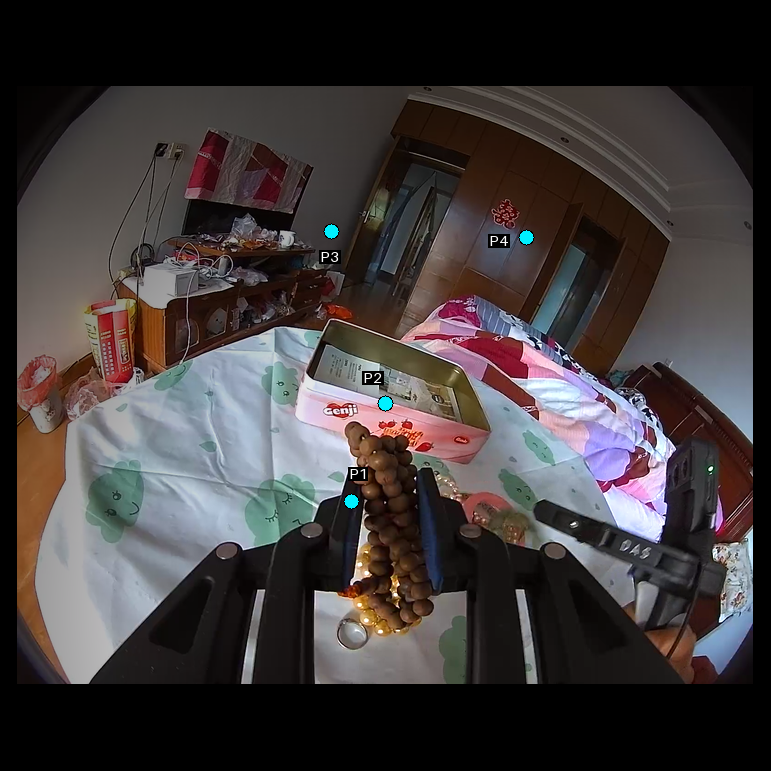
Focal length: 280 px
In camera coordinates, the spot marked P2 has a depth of 25 cm.
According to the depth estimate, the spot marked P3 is 233 cm from the camera.
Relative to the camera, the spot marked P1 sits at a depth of 10 cm.
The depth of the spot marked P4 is 234 cm.
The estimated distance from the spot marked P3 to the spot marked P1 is 286 cm.
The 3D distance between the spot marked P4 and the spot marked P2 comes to 311 cm.
